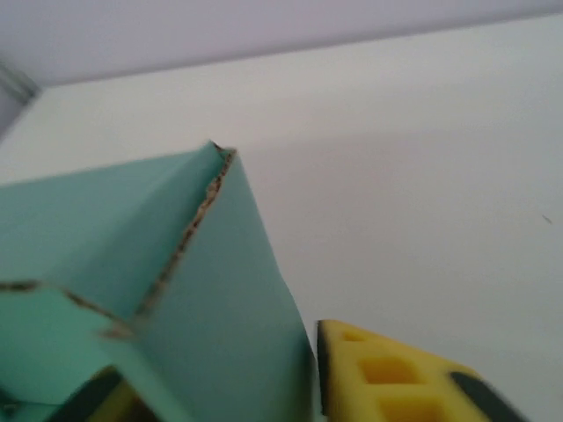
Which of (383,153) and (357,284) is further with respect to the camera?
(383,153)

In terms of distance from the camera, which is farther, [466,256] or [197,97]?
[197,97]

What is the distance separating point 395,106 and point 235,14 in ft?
0.807

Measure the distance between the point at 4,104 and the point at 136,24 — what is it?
0.332m

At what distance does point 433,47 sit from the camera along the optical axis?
1.227ft

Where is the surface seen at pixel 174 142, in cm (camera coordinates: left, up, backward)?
(13.6, 8.5, -42.9)

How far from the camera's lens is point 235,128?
0.406 m

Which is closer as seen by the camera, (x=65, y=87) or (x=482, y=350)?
(x=482, y=350)

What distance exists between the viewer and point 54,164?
19.46 inches

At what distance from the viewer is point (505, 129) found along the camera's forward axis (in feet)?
0.957

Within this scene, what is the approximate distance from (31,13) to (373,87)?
20.12 inches

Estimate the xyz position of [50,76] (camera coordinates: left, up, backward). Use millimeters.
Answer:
(417, 241, -608)

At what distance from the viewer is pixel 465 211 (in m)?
0.265

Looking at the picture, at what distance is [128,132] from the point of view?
0.476m

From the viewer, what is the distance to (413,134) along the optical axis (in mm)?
320

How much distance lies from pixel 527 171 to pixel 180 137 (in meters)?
0.365

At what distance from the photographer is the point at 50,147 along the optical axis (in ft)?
1.722

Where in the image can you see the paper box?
[106, 229]
